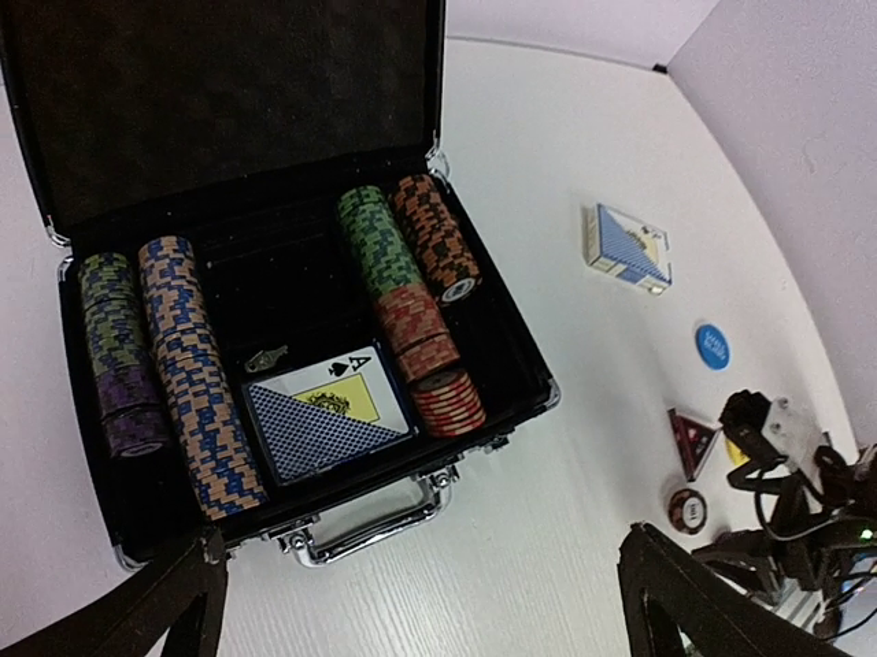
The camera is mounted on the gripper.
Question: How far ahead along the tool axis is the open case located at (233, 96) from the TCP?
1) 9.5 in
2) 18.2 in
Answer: 1

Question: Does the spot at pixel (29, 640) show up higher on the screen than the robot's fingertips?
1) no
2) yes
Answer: 1

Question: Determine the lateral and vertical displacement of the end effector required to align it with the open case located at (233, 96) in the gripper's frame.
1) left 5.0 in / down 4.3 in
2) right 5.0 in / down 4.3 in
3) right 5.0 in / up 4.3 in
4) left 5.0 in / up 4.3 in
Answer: 4

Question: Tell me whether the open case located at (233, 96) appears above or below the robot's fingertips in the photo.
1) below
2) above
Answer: 2

